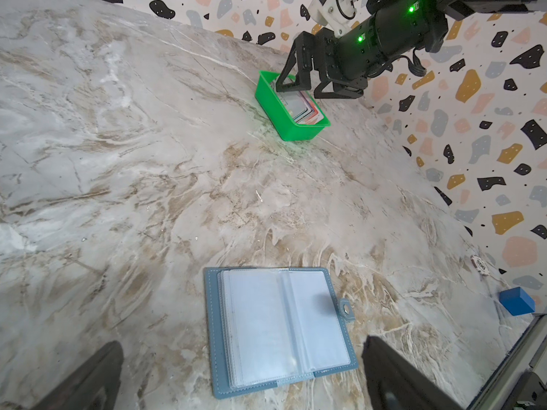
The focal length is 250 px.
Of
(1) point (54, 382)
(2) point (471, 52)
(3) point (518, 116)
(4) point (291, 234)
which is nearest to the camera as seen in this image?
(1) point (54, 382)

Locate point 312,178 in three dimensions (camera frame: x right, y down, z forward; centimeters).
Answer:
(5.9, -3.8, 41.1)

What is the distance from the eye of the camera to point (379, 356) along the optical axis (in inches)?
3.44

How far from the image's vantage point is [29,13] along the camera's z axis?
0.993 feet

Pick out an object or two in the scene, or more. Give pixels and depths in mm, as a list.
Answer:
- holder [278, 330]: 237 mm

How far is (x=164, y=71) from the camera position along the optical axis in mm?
375

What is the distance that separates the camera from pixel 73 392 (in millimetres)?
61

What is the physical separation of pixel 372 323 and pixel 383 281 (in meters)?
0.070

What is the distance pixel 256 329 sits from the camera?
0.225 metres

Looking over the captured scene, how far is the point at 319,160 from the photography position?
453 mm

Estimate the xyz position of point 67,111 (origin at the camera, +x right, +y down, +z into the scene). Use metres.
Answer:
(-0.235, -0.100, 0.255)

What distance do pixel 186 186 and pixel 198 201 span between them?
0.022 meters

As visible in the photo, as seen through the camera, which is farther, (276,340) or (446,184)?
(446,184)

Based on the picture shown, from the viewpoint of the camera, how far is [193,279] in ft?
0.761

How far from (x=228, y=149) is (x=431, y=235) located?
40.3 cm

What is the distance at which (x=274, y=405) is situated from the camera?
0.697 ft

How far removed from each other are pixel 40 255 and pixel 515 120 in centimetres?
80.8

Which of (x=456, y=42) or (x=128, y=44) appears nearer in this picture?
(x=128, y=44)
